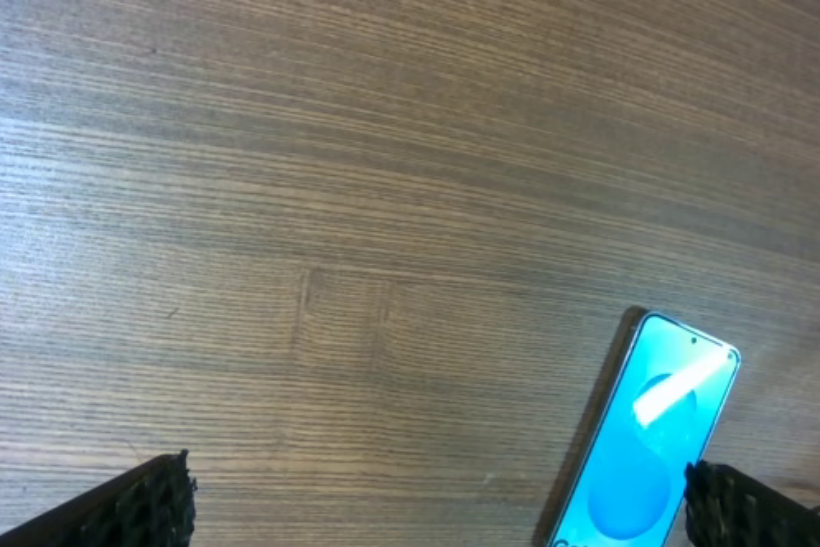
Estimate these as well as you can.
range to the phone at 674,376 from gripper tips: 22.7 centimetres
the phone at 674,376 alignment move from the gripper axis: 12.1 centimetres right, 9.2 centimetres down
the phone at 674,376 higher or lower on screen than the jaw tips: higher
